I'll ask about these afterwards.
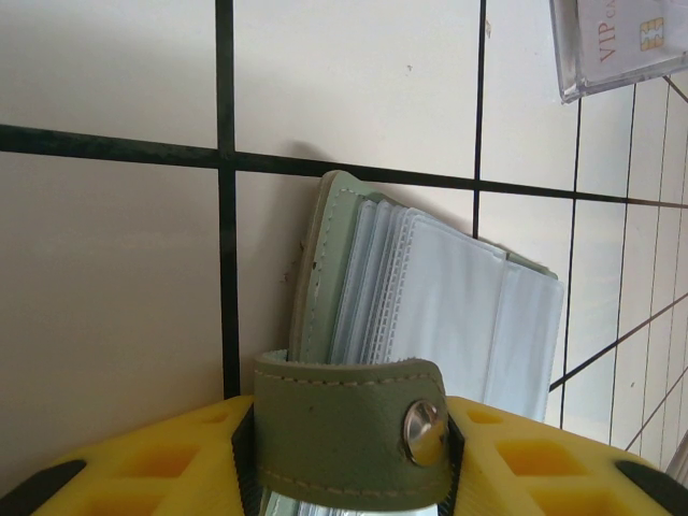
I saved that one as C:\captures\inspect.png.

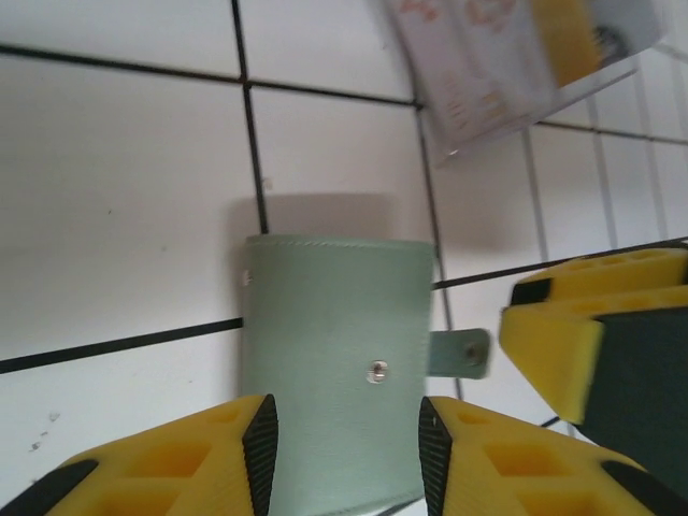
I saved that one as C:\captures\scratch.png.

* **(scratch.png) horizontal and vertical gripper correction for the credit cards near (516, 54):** Right 0.09 m / up 0.07 m.
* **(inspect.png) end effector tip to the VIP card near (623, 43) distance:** 0.21 m.
